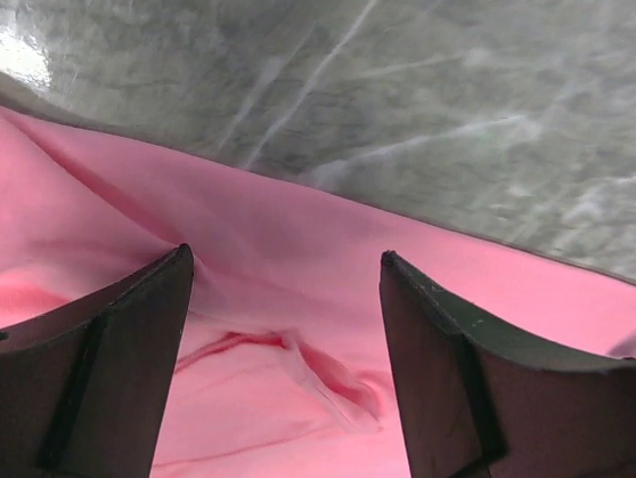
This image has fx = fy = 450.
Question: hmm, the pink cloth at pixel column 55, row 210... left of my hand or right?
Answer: The answer is left.

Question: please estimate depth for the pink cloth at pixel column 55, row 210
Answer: 13.5cm, roughly.

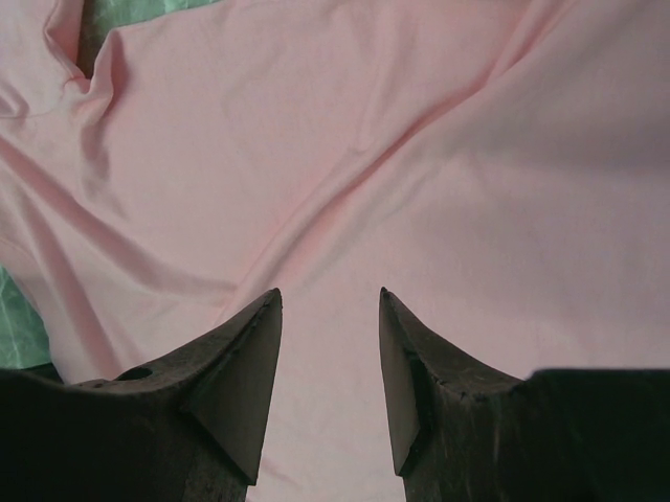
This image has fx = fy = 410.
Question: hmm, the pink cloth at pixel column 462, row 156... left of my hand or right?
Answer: The answer is right.

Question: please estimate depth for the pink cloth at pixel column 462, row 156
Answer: 20.8cm, roughly.

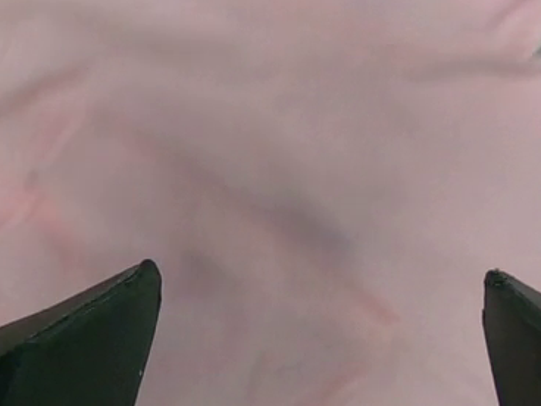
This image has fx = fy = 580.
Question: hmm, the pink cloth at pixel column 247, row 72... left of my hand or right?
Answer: The answer is left.

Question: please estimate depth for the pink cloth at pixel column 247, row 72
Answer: 22.1cm, roughly.

